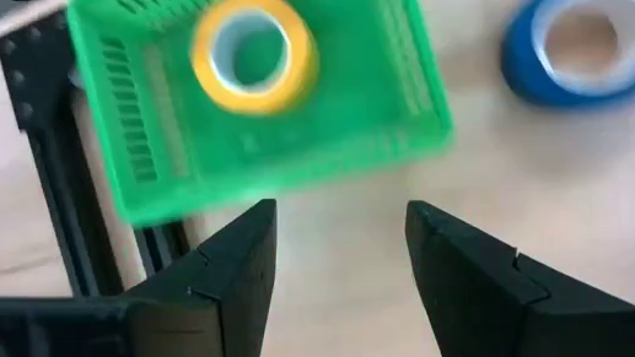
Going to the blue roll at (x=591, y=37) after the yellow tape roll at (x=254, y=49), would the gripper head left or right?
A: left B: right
B
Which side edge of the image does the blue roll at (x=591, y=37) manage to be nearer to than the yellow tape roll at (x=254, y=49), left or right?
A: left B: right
B
